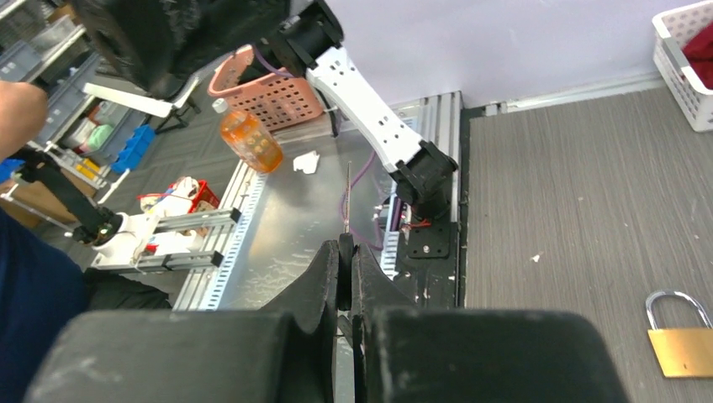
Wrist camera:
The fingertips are 0.41 meters off the work surface.
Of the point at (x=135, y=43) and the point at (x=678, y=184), the point at (x=678, y=184) is lower.
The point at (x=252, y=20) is 0.47 meters above the work surface.
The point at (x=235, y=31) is 0.47 meters above the work surface.
